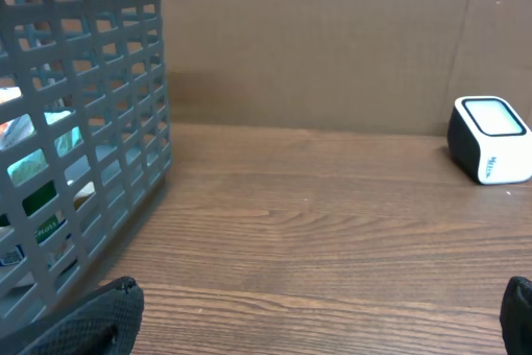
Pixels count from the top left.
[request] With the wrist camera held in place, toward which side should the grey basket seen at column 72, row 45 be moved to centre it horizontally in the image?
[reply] Right
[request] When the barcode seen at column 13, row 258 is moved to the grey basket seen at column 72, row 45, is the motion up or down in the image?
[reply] Up
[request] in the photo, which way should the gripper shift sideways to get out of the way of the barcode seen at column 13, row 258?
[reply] Right
